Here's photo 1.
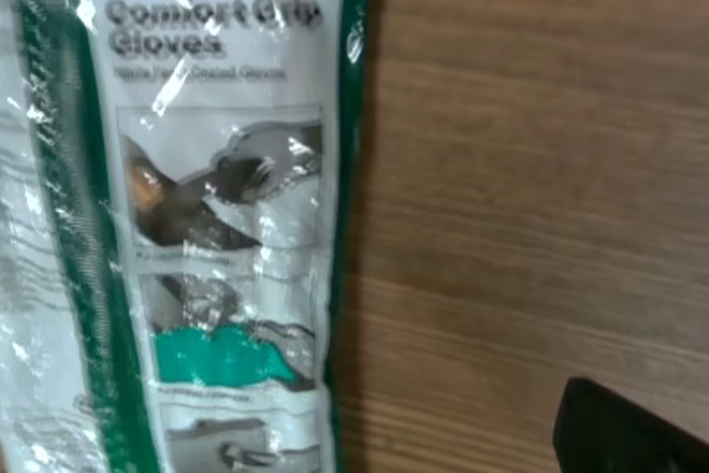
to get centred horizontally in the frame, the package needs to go right.
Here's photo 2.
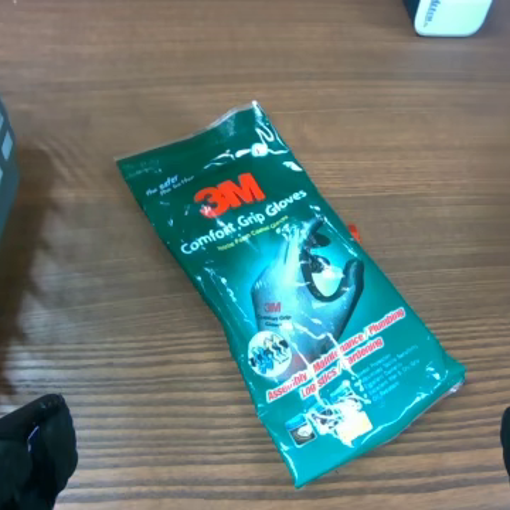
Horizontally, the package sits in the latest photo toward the right.
